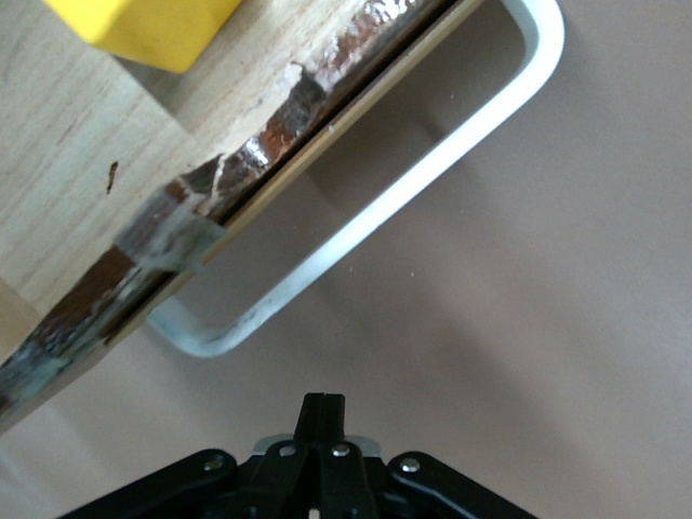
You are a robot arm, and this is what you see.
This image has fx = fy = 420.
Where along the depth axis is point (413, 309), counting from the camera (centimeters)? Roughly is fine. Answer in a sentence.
From the viewpoint of this photo, point (413, 309) is 29 cm away.

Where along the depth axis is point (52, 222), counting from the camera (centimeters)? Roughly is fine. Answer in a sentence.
From the viewpoint of this photo, point (52, 222) is 18 cm away.

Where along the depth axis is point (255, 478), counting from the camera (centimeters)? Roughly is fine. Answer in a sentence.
From the viewpoint of this photo, point (255, 478) is 11 cm away.

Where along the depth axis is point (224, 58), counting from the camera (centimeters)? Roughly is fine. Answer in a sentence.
From the viewpoint of this photo, point (224, 58) is 16 cm away.

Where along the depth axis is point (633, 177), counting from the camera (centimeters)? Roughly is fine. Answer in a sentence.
From the viewpoint of this photo, point (633, 177) is 25 cm away.

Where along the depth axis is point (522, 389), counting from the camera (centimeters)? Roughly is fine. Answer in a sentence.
From the viewpoint of this photo, point (522, 389) is 30 cm away.

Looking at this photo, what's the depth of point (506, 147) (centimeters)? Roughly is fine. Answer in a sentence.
Measured from the camera, point (506, 147) is 26 cm away.

